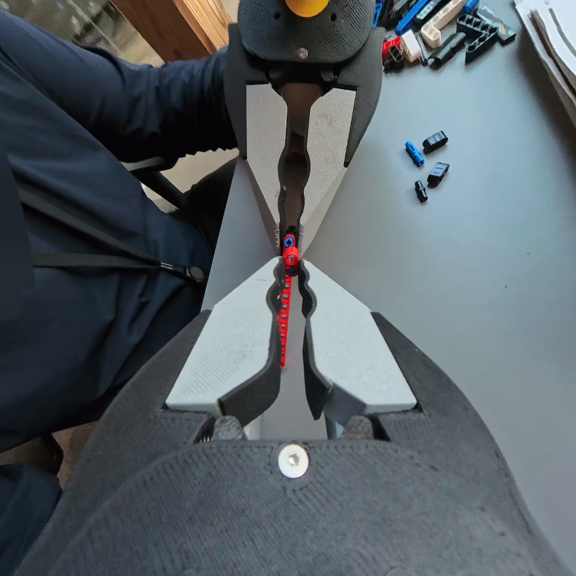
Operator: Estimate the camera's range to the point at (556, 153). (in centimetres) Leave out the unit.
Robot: 15.2
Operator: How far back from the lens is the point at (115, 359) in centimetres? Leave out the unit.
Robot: 29.8
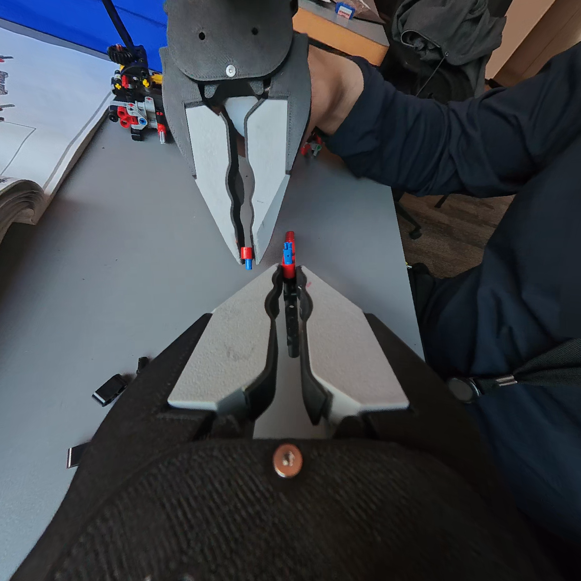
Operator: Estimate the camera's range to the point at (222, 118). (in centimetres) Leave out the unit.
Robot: 15.1
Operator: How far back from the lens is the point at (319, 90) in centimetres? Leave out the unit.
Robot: 19.8
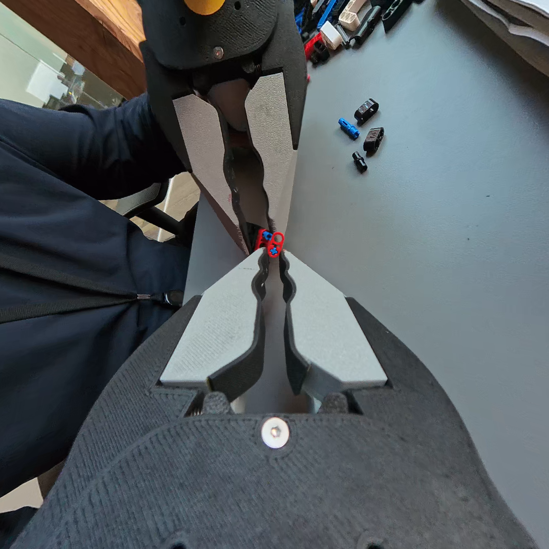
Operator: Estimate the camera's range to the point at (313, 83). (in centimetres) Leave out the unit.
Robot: 22.0
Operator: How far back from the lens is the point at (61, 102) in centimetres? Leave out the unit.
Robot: 289.4
